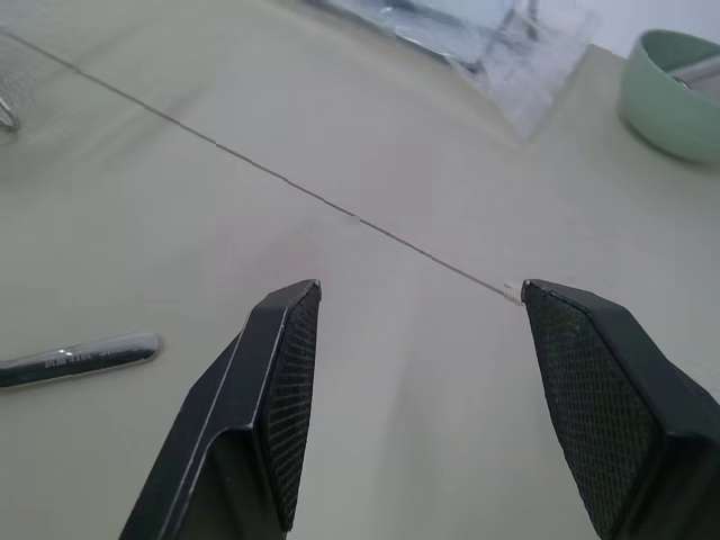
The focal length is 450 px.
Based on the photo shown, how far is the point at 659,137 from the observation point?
0.374 m

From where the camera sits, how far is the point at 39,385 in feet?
0.538

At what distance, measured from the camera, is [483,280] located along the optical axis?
9.92 inches

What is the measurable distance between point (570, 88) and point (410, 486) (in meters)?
0.422

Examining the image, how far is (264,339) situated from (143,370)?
0.129 m

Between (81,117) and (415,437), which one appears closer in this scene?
(415,437)

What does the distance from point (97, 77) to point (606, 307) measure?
13.16 inches

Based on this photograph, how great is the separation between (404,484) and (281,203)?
0.162 metres

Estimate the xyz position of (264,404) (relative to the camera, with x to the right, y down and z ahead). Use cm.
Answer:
(-1.2, 1.9, 6.1)

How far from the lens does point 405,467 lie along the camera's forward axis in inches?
6.68

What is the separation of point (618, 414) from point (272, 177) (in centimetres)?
23.7

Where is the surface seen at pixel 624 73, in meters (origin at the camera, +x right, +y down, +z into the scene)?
(0.240, -0.174, 0.389)

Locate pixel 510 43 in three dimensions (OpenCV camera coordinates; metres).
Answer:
(0.162, -0.236, 0.457)

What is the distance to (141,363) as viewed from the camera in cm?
17.7

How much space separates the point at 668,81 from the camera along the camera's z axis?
1.175 feet

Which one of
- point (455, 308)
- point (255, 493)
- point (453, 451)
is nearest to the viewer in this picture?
point (255, 493)

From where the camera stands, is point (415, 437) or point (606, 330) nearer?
point (606, 330)

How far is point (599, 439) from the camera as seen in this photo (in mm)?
69

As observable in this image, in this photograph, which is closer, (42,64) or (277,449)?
(277,449)

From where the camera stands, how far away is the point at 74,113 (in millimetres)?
267

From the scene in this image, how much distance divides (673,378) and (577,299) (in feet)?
0.073

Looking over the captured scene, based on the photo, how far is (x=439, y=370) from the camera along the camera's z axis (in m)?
0.203

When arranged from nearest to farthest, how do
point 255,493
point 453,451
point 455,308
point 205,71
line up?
point 255,493 → point 453,451 → point 455,308 → point 205,71
